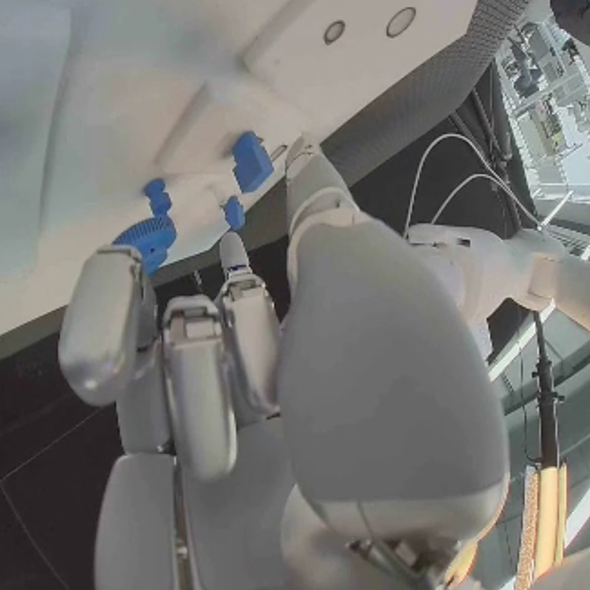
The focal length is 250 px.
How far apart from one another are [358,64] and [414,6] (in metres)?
0.050

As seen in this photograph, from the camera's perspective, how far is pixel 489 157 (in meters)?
0.507

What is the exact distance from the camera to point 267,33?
3.20 inches

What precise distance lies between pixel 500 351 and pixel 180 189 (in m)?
1.525

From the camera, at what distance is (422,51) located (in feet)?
0.476

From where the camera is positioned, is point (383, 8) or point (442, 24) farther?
point (442, 24)

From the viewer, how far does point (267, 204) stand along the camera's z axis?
361 mm

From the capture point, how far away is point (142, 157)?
0.352ft

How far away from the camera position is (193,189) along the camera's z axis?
0.177 metres

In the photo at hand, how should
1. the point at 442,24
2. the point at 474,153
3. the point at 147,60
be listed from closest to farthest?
the point at 147,60, the point at 442,24, the point at 474,153

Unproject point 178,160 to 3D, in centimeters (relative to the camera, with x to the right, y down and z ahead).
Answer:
(-6.8, -6.1, 12.4)

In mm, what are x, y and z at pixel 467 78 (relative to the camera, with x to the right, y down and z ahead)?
(292, -288, 282)

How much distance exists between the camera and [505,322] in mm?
1043

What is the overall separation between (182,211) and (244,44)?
14.3 cm

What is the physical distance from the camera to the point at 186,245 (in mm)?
294

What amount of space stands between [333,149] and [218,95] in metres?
0.231

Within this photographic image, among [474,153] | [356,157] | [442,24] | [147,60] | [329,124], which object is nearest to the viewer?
[147,60]

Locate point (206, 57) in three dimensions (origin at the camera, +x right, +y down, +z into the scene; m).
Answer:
(-0.038, -0.078, 0.078)

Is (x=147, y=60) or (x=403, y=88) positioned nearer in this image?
(x=147, y=60)

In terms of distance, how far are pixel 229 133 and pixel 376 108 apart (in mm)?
200

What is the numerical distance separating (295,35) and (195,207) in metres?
0.159

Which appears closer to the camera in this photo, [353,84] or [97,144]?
[97,144]

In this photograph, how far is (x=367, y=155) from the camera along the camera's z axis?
16.89 inches
